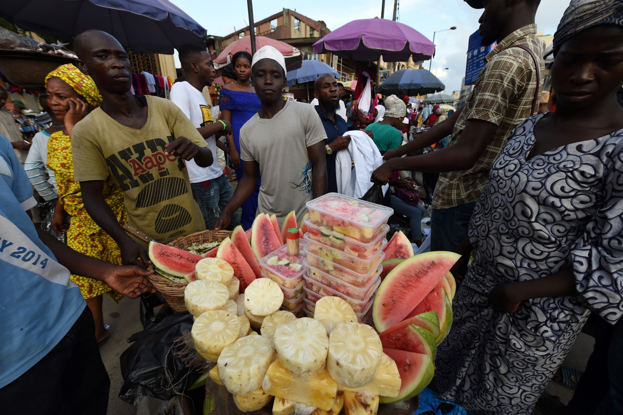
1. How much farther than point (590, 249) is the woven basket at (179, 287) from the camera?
15.9 cm
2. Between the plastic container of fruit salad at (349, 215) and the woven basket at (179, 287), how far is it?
54.8 cm
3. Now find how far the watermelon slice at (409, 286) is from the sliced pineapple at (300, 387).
35.9 cm
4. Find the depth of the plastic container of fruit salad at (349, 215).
68.3 cm
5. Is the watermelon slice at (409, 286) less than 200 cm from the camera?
Yes
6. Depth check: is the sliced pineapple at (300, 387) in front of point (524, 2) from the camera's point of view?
Yes
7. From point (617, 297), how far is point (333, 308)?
65.9 cm
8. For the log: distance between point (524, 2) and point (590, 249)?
82.5 cm
